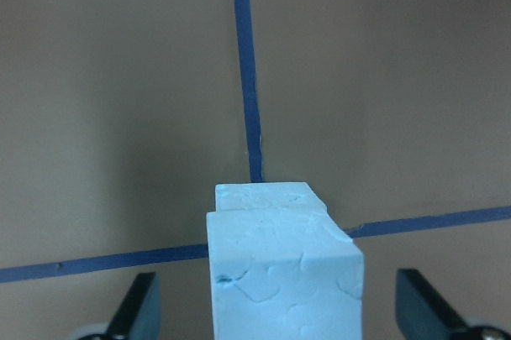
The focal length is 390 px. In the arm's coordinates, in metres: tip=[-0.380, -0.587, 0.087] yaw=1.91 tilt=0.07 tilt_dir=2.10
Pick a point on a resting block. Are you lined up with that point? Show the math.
Resting block: pixel (287, 269)
Where the gripper would land: (274, 279)
Gap right in the image ≈ 0.003 m
Gap up in the image ≈ 0.009 m
Image right, in the arm's axes = (cos(yaw), sin(yaw)) = (cos(1.91), sin(1.91)) = (-0.333, 0.943)
Image up, in the arm's axes = (-sin(yaw), cos(yaw)) = (-0.943, -0.333)
Move = gap right × image right + gap up × image up = 0.003 × (-0.333, 0.943) + 0.009 × (-0.943, -0.333) = (-0.009, 0.000) m
Goal = tip + move = (-0.380, -0.587) + (-0.009, 0.000) = (-0.389, -0.587) m
Distance to move = √((-0.009)² + 0.000²) = 0.009 m
Lined up (within 0.02 m)? 0.009 < 0.02, so yes
